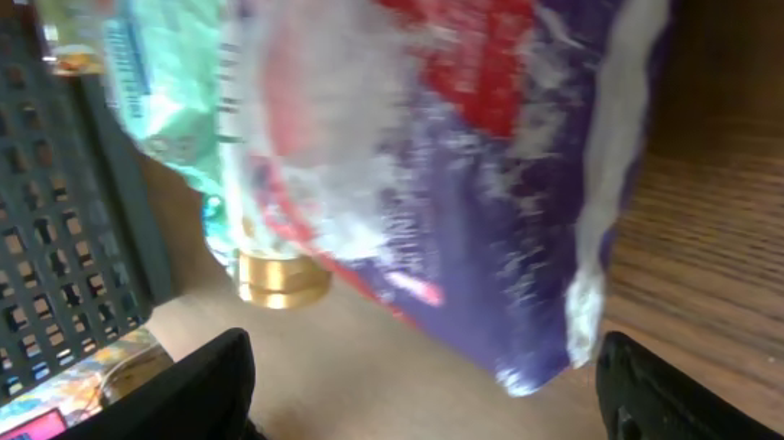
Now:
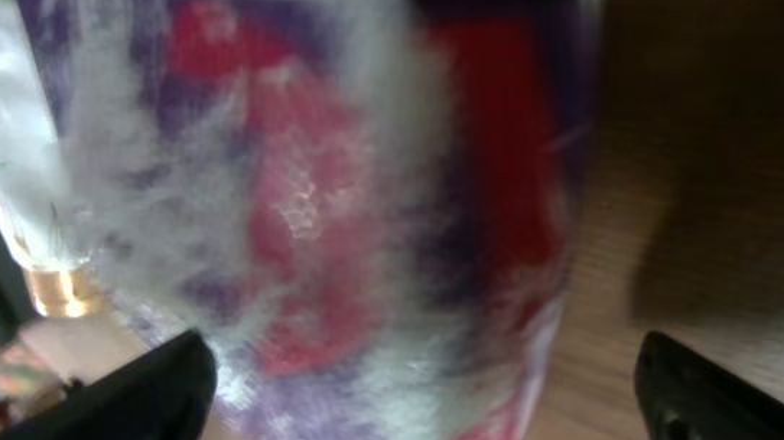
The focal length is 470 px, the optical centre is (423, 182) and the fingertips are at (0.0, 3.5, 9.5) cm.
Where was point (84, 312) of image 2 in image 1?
[285, 308]
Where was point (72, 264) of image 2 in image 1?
[290, 255]
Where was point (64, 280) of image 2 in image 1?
[273, 269]
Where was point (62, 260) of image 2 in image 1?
[282, 251]
